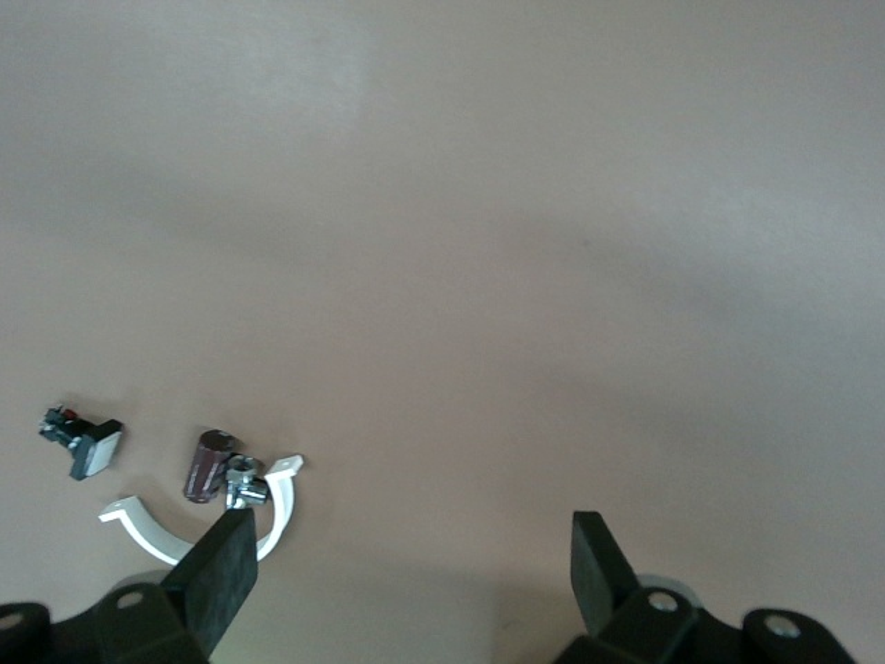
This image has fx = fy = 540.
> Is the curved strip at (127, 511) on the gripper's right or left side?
Should be left.
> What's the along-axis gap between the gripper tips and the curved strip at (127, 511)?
About 318mm along the axis.
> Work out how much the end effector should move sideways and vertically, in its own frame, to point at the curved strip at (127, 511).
It's 286mm to the left and 127mm down in the gripper's frame.
